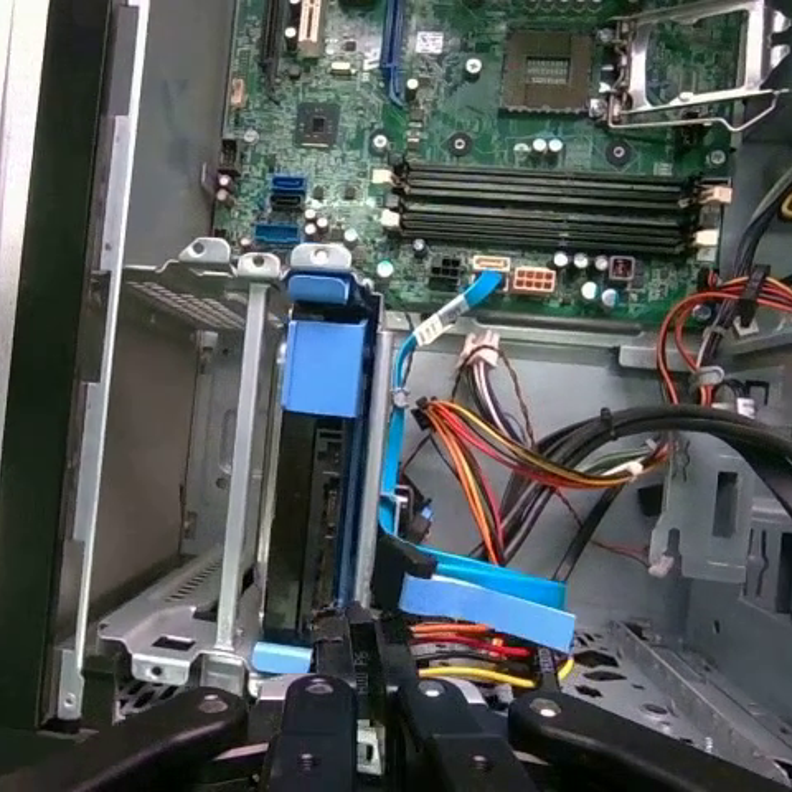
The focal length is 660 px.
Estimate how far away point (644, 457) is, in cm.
27.2
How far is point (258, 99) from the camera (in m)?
0.334
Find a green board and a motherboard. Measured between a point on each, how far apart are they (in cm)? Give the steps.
Green board: pixel (447, 32), depth: about 32.2 cm
Motherboard: pixel (447, 139), depth: about 32.0 cm
Gap across the image: about 5.4 cm
Depth gap = 32.2 - 32.0 = 0.2 cm
Total distance = sqrt(gap across the image^2 + depth gap^2) = sqrt(5.4^2 + 0.2^2) = 5.4 cm
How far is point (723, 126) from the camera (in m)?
0.293
